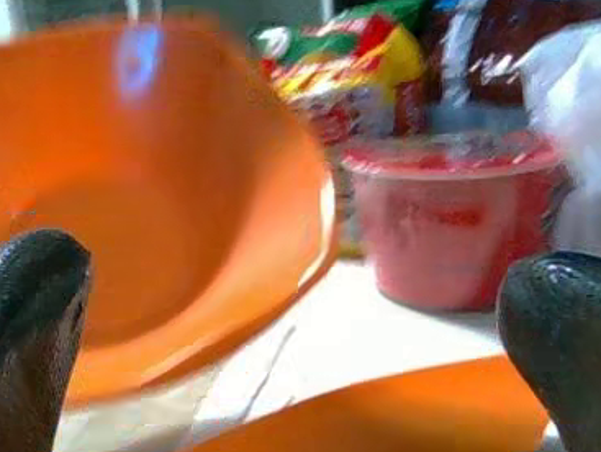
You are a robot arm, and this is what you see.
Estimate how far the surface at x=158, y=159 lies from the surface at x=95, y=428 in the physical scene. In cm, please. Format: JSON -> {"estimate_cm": 12.7}
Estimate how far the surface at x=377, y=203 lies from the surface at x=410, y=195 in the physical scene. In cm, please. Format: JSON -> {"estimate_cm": 2.3}
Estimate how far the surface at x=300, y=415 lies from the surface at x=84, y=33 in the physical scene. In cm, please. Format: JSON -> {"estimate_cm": 20.5}
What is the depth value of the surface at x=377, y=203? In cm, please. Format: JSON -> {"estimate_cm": 37.4}
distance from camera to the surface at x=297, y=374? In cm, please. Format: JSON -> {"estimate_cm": 33.1}
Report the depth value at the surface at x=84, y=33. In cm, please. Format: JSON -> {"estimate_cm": 31.4}
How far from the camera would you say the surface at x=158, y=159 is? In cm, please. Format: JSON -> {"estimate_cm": 31.1}
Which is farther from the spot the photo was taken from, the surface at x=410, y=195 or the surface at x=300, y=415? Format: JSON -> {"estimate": "surface at x=410, y=195"}
